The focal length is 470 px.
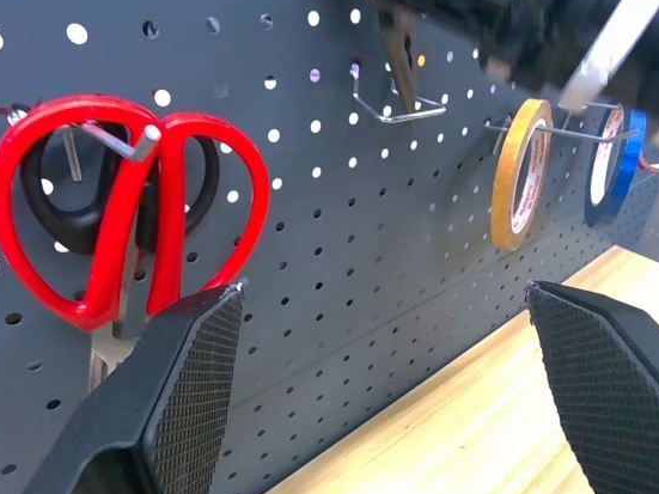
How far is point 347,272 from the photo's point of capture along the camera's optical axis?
284mm

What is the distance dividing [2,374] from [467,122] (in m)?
0.272

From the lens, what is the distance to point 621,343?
71 mm

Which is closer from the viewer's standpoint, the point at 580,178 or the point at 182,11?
the point at 182,11

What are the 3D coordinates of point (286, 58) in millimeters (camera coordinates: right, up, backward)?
(-18, 78, -197)

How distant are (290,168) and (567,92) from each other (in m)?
0.120

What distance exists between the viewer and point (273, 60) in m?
0.194

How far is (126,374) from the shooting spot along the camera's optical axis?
69 mm

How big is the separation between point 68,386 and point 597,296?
209 mm

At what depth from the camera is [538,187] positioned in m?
0.363

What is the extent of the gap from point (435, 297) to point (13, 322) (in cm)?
27.7

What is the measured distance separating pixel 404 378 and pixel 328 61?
0.275 metres

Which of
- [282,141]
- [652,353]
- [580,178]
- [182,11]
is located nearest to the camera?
[652,353]

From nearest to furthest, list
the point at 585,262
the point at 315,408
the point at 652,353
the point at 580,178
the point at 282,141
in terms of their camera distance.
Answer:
1. the point at 652,353
2. the point at 282,141
3. the point at 315,408
4. the point at 580,178
5. the point at 585,262

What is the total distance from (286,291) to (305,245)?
0.028m

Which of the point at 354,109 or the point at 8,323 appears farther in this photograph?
the point at 354,109

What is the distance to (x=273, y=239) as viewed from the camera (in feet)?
0.768

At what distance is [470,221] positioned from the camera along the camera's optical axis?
353mm

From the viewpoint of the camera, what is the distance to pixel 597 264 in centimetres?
58.1

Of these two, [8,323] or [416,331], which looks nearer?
[8,323]

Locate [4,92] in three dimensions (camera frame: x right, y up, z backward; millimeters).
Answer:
(-98, 47, -146)

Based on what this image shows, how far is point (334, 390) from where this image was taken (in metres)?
0.335

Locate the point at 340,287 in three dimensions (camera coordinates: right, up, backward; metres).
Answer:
(0.007, -0.025, -0.286)
